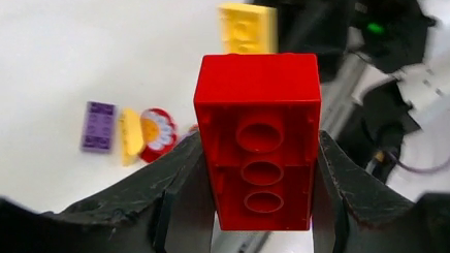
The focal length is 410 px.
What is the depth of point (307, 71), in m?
0.11
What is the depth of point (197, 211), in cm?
11.1
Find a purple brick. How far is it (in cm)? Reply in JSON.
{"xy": [100, 114], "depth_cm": 48.1}
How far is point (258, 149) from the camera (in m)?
0.11
